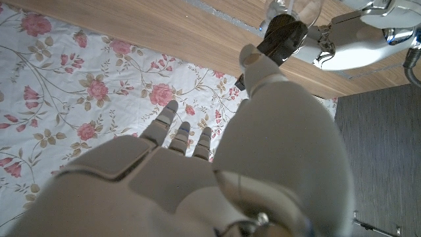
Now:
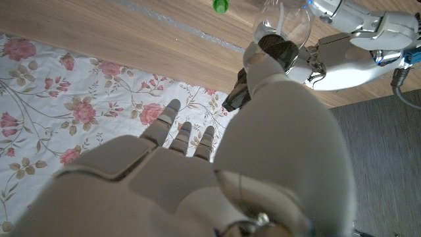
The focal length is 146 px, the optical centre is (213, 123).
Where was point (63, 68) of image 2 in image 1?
[77, 45]
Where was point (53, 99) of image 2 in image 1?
[69, 75]
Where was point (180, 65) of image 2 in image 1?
[189, 45]
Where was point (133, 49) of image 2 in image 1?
[144, 27]
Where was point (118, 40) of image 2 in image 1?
[129, 16]
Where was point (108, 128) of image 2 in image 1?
[119, 106]
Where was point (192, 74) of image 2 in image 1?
[201, 55]
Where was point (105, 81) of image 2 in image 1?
[116, 59]
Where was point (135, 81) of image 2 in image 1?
[144, 61]
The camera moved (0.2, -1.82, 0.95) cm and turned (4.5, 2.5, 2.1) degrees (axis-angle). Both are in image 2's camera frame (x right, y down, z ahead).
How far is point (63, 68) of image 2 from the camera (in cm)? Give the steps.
In image 1: (77, 45)
Lens distortion: small, but non-square pixels can throw off triangulation
Depth ≈ 43.5 cm
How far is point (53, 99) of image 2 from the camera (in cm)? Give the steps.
In image 1: (69, 75)
Lens distortion: small
With the camera's turn undone = (69, 75) rotated by (-4.5, -2.5, -2.1) degrees = (58, 91)
Disparity in y = 91 − 99 = -8 px, too small to triangulate
Depth ≈ 42.0 cm
